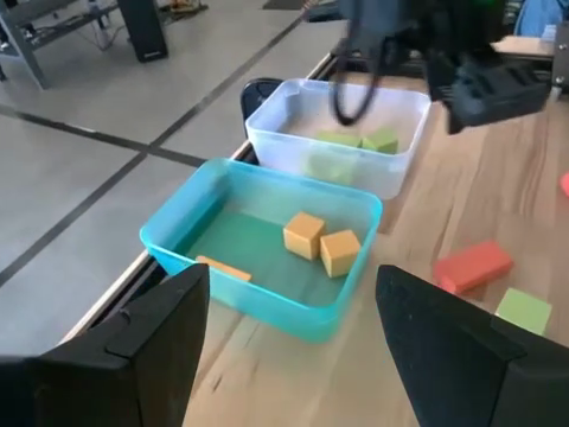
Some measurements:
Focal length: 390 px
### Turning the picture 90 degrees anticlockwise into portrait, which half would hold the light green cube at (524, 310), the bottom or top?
Top

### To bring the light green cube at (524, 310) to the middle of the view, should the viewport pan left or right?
Right

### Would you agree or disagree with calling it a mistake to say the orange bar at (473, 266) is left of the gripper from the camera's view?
Agree

